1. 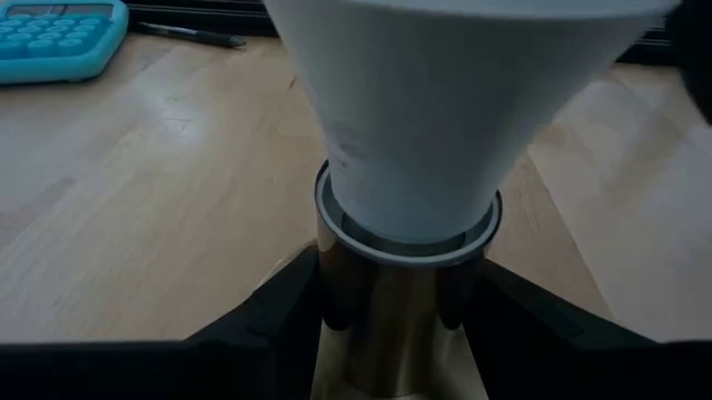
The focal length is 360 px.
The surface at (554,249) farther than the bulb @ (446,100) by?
approx. 0.130 m
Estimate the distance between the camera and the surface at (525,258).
approx. 0.169 m
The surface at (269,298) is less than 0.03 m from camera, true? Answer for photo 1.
no
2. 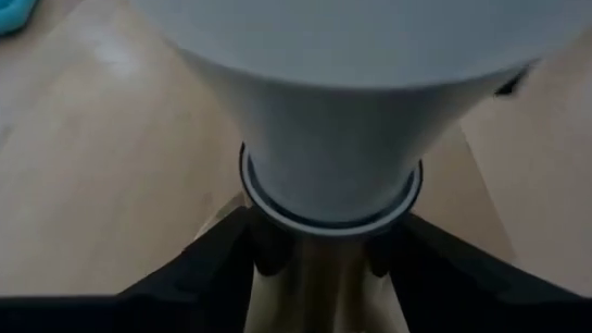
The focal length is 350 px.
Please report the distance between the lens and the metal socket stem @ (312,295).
approx. 0.118 m
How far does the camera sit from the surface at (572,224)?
approx. 0.155 m
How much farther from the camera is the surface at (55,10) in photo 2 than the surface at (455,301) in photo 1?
0.237 m
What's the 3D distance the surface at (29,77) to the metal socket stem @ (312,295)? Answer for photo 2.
approx. 0.255 m
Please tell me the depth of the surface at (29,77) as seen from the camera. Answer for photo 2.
approx. 0.243 m
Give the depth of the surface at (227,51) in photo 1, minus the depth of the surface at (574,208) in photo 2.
0.184 m
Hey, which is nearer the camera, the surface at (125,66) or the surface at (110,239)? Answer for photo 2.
the surface at (110,239)
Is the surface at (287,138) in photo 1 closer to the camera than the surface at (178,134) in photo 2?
no
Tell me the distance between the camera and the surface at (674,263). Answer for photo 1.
approx. 0.170 m
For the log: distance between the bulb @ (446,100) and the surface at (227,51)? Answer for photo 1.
approx. 0.356 m
